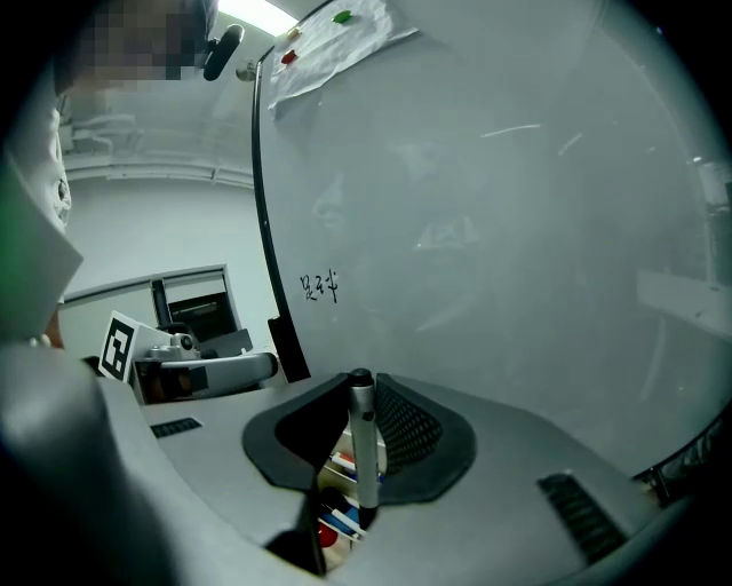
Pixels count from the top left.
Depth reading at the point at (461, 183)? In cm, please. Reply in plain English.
Seen from the camera, the point at (461, 183) lies at a depth of 8.9 centimetres.

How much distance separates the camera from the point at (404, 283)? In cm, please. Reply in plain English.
Along the camera's viewing axis, the point at (404, 283) is 12.1 centimetres out.

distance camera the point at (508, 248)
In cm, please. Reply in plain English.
Measured from the camera, the point at (508, 248) is 8.4 centimetres away.

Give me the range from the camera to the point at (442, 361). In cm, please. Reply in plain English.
The photo places the point at (442, 361) at a depth of 11.6 centimetres.

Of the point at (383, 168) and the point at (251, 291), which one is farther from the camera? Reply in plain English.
Of the point at (251, 291) and the point at (383, 168), the more remote from the camera is the point at (251, 291).

